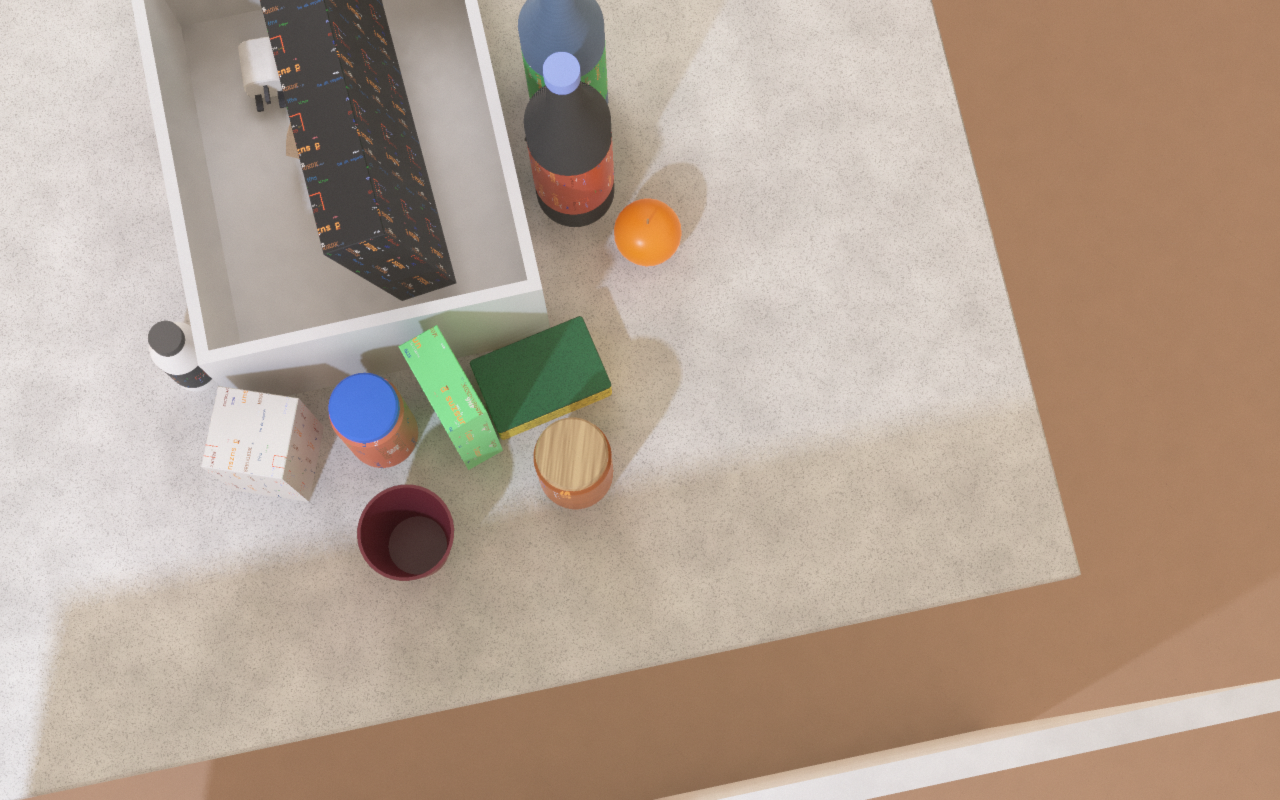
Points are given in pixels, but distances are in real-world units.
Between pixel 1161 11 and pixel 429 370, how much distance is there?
56.80 inches

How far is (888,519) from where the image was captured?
1.687m

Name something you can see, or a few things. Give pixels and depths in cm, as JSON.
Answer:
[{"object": "box", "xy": [452, 396], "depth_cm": 152.5}, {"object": "sponge", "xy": [541, 377], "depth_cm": 167.4}]

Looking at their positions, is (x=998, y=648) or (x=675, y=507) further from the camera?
(x=998, y=648)

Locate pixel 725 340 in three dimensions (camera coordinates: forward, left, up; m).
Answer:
(1.723, -0.081, 0.057)

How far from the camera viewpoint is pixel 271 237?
1742mm

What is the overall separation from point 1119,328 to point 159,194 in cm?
130.3

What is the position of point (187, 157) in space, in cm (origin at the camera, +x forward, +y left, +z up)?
(165.8, 41.4, 22.2)

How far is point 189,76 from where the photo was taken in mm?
1771

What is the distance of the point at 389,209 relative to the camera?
1.503 meters

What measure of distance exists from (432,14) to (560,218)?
0.252m

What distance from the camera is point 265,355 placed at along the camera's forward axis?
1.562 metres

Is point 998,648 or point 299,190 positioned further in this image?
point 998,648

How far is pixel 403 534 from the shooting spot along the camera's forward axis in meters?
1.681

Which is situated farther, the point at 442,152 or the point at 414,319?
the point at 442,152

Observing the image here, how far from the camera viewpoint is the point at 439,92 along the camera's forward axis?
1.773 m

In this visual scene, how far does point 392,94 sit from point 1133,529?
122.5 cm

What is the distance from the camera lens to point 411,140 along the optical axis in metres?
1.656
